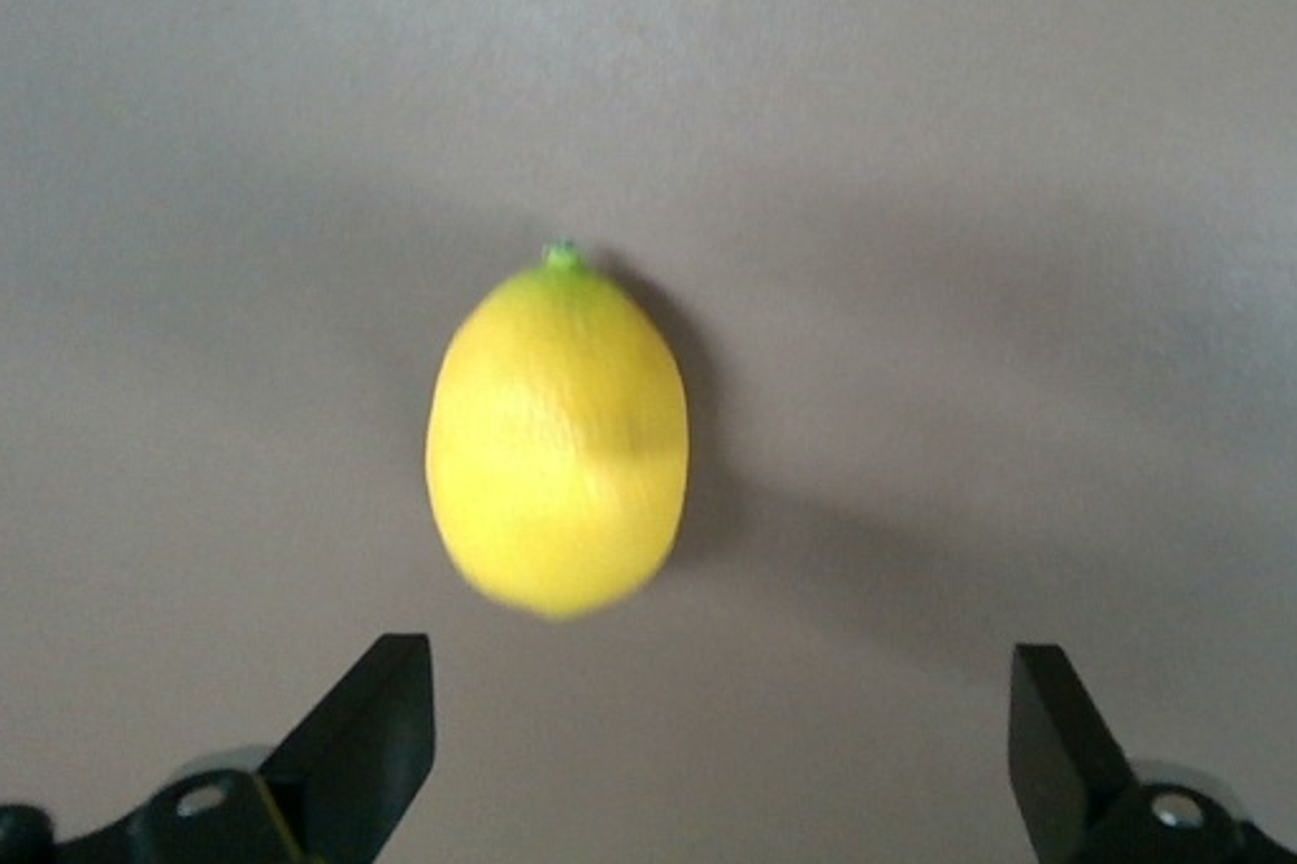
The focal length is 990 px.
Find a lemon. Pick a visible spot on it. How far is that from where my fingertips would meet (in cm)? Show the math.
Where the fingertips would meet: pixel (724, 691), depth ≈ 16.4 cm
Lemon: pixel (556, 467), depth ≈ 20.7 cm
Ahead = object depth - fingertip depth = 20.7 - 16.4 = 4.3 cm
Right of the fingertips ≈ -3.8 cm
Down from the fingertips ≈ -3.1 cm
Distance = √(ahead² + right² + down²) = √(4.3² + (-3.8)² + (-3.1)²) = 6.5 cm
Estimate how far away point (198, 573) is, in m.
0.292
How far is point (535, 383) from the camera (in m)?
0.210
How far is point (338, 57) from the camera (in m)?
0.260
